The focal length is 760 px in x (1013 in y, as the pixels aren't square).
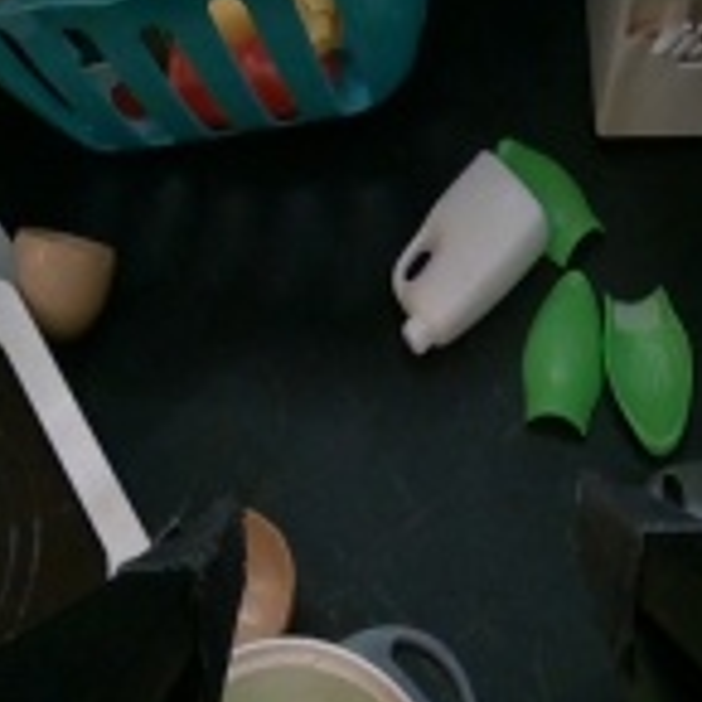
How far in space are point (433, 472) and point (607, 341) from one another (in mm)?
83

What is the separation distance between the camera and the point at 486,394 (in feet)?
1.029

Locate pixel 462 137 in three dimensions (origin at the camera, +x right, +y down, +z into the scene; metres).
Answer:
(0.054, -0.076, 0.370)

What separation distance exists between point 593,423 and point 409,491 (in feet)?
0.252

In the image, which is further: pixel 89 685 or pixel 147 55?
pixel 147 55

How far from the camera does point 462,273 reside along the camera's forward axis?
1.033 ft

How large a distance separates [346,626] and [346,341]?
0.313 ft

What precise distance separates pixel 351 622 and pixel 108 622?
19.4 centimetres

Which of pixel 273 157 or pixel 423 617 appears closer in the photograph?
pixel 423 617

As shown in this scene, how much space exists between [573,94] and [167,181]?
0.201 metres

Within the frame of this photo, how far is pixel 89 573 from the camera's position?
27.4 cm

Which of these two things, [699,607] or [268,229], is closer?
[699,607]

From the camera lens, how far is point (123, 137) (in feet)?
1.206

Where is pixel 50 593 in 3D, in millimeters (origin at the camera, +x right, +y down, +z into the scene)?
(-109, 66, 274)

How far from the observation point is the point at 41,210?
15.23 inches

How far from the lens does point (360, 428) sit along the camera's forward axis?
1.034ft

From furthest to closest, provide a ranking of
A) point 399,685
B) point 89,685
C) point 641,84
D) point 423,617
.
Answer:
1. point 641,84
2. point 423,617
3. point 399,685
4. point 89,685

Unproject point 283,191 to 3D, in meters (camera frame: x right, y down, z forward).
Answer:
(-0.032, -0.057, 0.372)

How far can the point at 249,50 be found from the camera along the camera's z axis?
12.82 inches

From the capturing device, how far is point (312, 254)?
1.163 ft

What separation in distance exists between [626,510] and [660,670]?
0.020 metres

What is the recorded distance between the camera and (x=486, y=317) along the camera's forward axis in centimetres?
32.8

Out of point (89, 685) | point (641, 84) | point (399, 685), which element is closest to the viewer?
point (89, 685)
